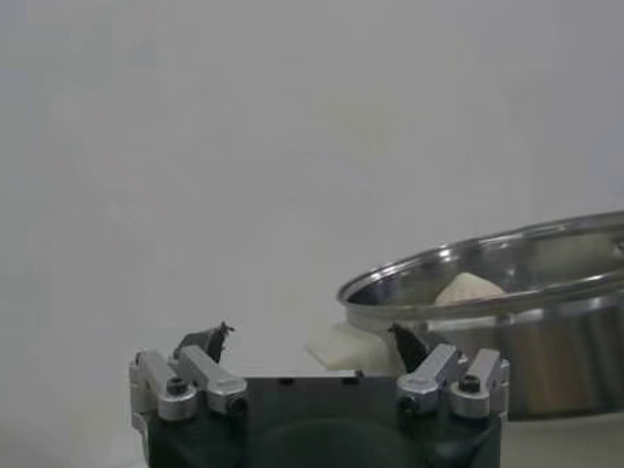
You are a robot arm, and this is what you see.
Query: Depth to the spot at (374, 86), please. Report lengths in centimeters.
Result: Close to 70.0 cm.
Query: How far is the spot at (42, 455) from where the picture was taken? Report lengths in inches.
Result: Roughly 26.4 in from the viewpoint.
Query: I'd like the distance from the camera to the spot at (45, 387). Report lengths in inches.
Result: The camera is 26.1 in from the spot at (45, 387).
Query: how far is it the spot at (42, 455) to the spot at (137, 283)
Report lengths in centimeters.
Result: The distance is about 31.5 cm.
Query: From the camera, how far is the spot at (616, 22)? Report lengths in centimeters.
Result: 73.1 cm.
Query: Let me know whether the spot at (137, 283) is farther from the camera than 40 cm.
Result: yes
